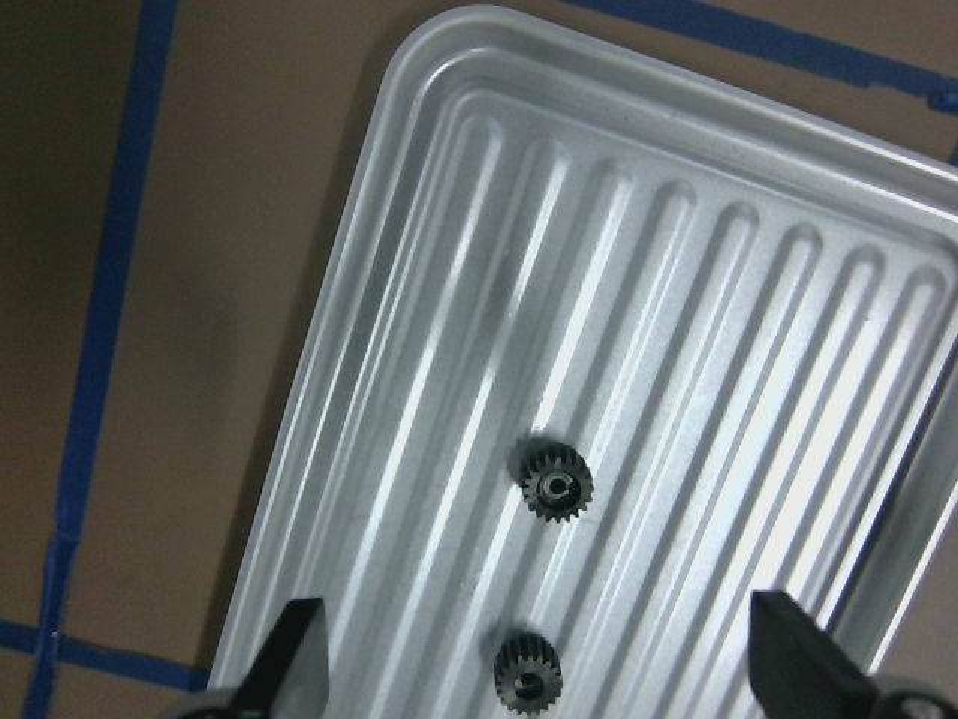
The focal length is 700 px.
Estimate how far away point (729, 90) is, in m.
0.19
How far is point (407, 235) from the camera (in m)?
0.21
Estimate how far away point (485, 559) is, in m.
0.23
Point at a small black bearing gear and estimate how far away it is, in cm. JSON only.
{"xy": [527, 667], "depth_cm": 21.9}
